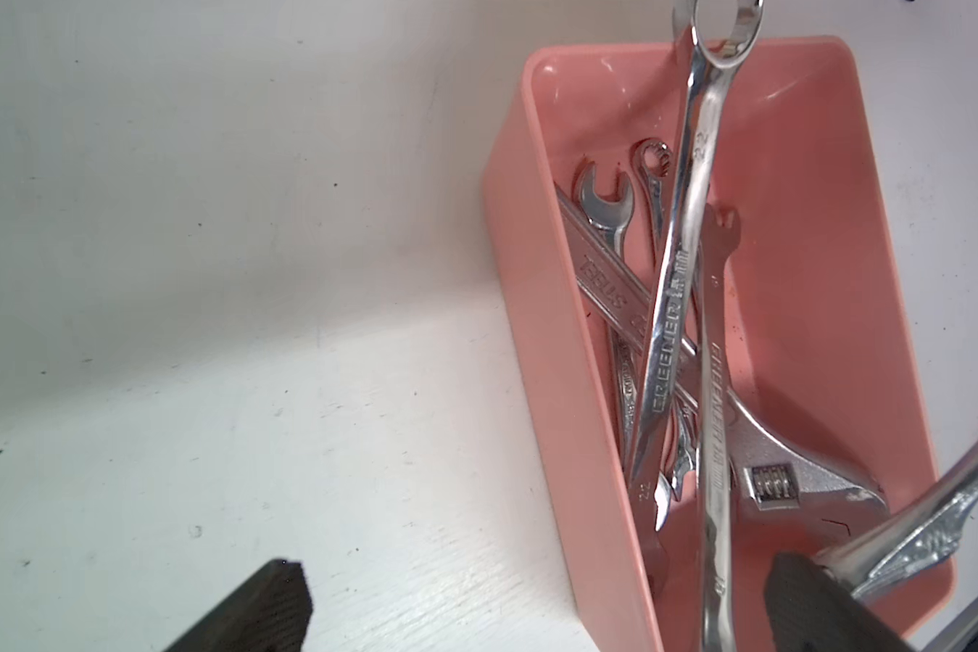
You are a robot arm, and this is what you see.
- Looking at the image, is the long silver wrench located at (710, 65) situated on the gripper's left or right?
- Right.
- Check the wrist cam and decide if the hand goes up or down to aim at the long silver wrench located at (710, 65).
- Up.
- Robot, how far forward along the approach axis is the long silver wrench located at (710, 65) from your fingertips in millimeters?
- About 132 millimeters.
